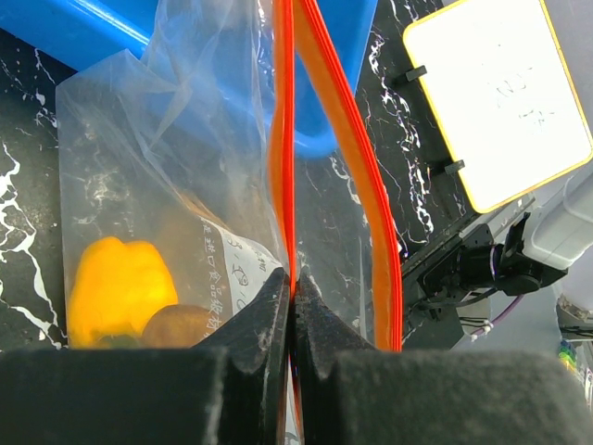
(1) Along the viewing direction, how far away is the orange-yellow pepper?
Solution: approximately 27.7 cm
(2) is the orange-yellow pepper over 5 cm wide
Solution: yes
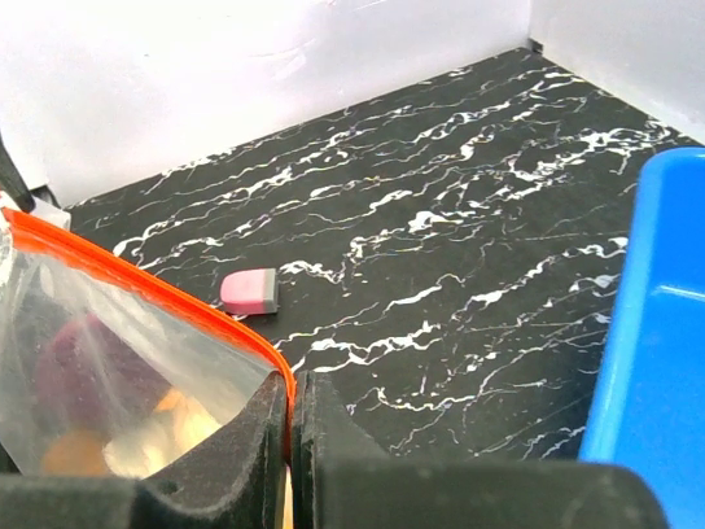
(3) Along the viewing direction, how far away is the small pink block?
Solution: approximately 53.0 cm
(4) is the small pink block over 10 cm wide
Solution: no
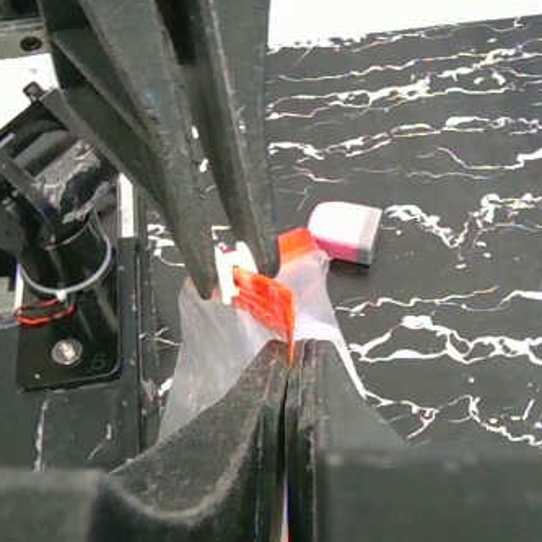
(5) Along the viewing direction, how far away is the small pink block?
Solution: approximately 53.1 cm
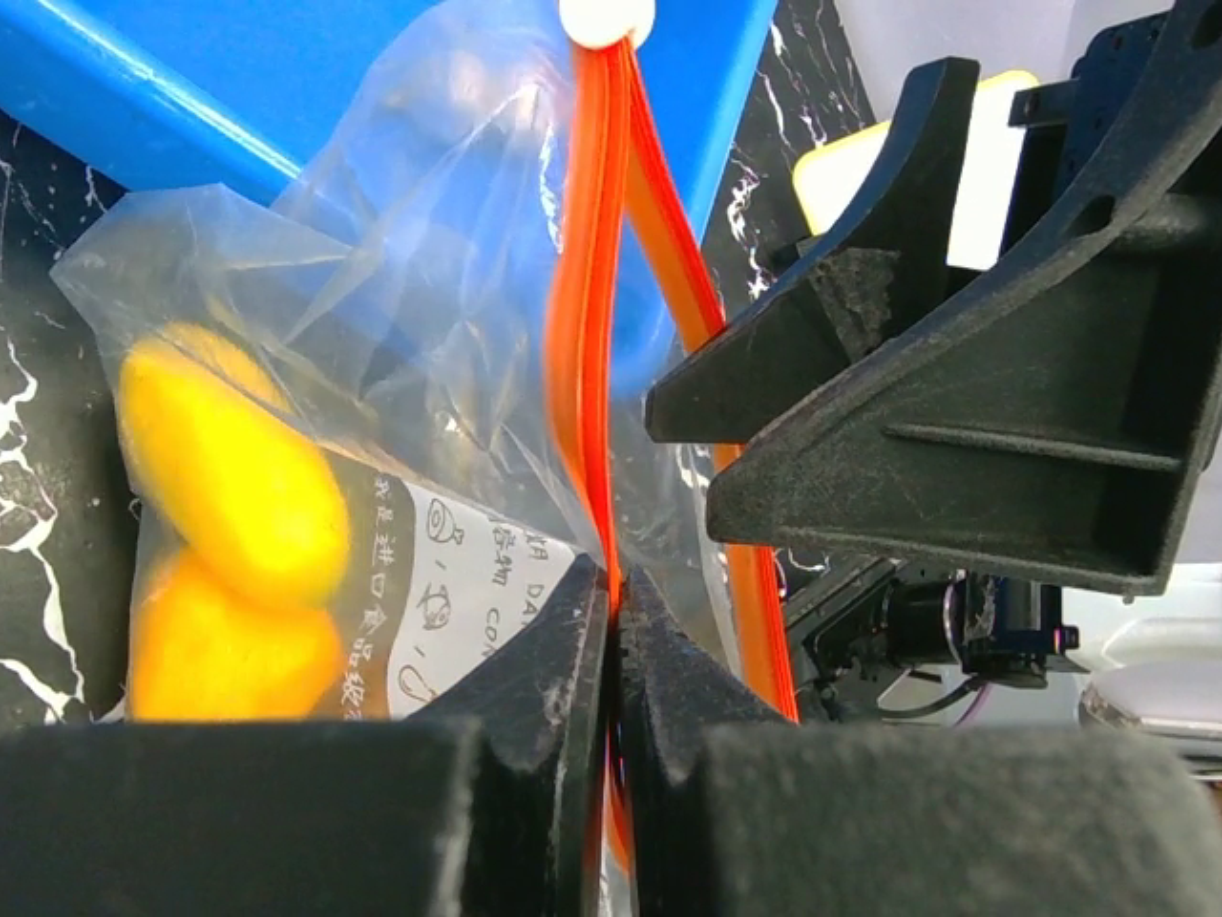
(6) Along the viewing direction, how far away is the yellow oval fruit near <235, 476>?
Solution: approximately 27.3 cm
